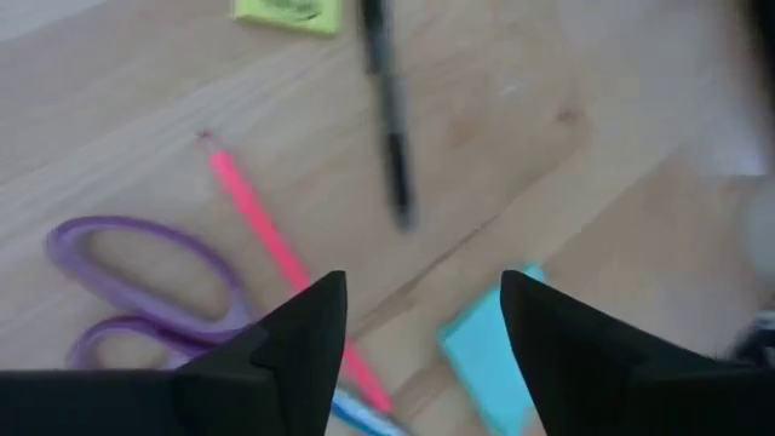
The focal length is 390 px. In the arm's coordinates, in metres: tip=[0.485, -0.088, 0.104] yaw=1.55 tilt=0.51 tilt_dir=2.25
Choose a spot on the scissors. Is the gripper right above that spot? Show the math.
Scissors: pixel (145, 285)
Going straight down, the gripper lands at: (331, 253)
Offset right in the image ≈ -0.085 m
Offset up in the image ≈ -0.011 m
Image right, in the arm's axes = (cos(yaw), sin(yaw)) = (cos(1.55), sin(1.55)) = (0.021, 1.000)
Image up, in the arm's axes = (-sin(yaw), cos(yaw)) = (-1.000, 0.021)
Move = offset right * image right + offset up * image up = -0.085 * (0.021, 1.000) + (-0.011) * (-1.000, 0.021) = (0.009, -0.085) m
Goal = tip + move = (0.485, -0.088) + (0.009, -0.085) = (0.494, -0.173) m
Length of the move = sqrt(0.009^2 + (-0.085)^2) = 0.085 m
Lined up (within 0.02 m)? 0.085 >= 0.02, so no
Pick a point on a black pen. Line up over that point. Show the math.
Black pen: pixel (388, 115)
Going straight down, the gripper lands at: (331, 253)
Offset right in the image ≈ 0.030 m
Offset up in the image ≈ 0.074 m
Image right, in the arm's axes = (cos(yaw), sin(yaw)) = (cos(1.55), sin(1.55)) = (0.021, 1.000)
Image up, in the arm's axes = (-sin(yaw), cos(yaw)) = (-1.000, 0.021)
Move = offset right * image right + offset up * image up = 0.030 * (0.021, 1.000) + 0.074 * (-1.000, 0.021) = (-0.073, 0.032) m
Goal = tip + move = (0.485, -0.088) + (-0.073, 0.032) = (0.412, -0.056) m
Length of the move = sqrt((-0.073)^2 + 0.032^2) = 0.080 m
Lined up to begin with (within 0.02 m)? 0.080 >= 0.02, so no
